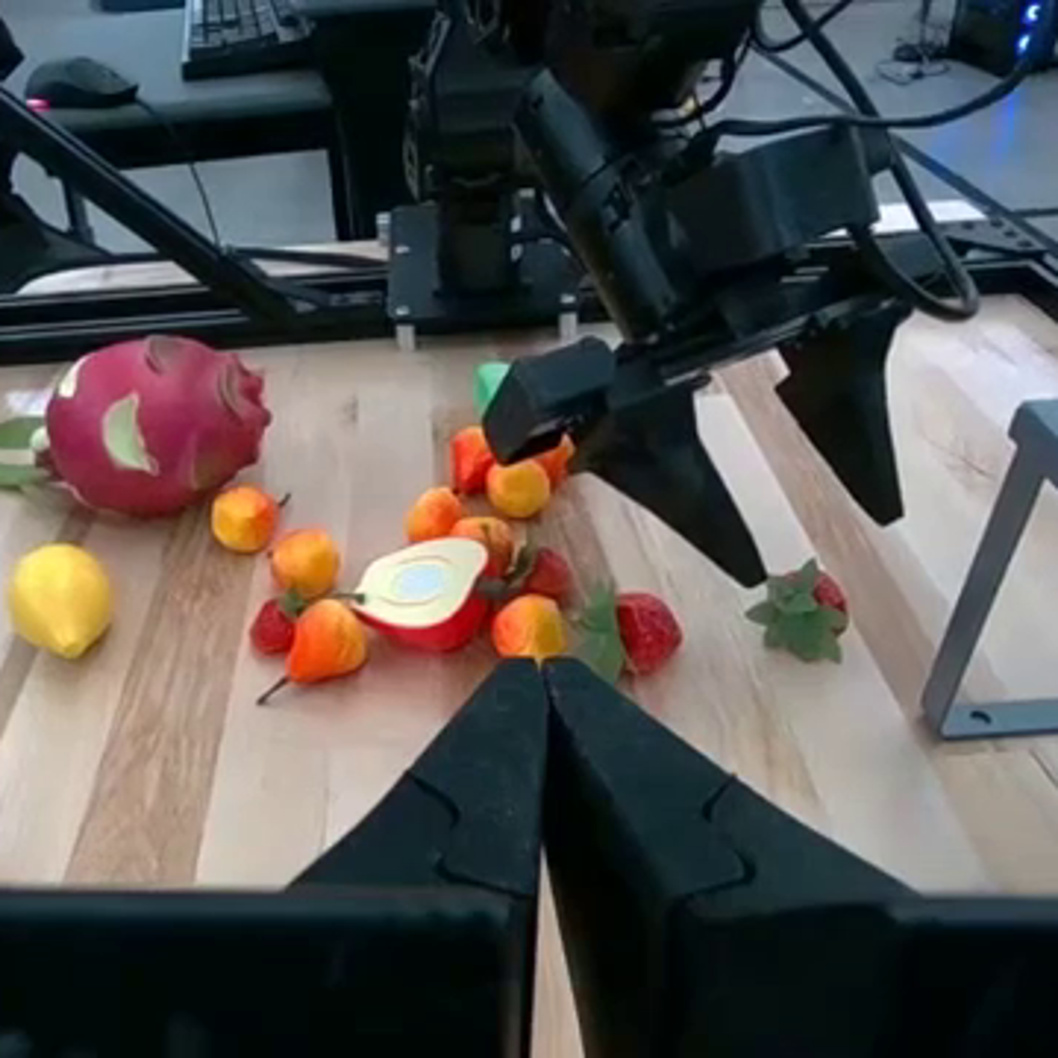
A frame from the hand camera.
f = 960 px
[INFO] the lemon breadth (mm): 40
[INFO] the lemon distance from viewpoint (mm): 400
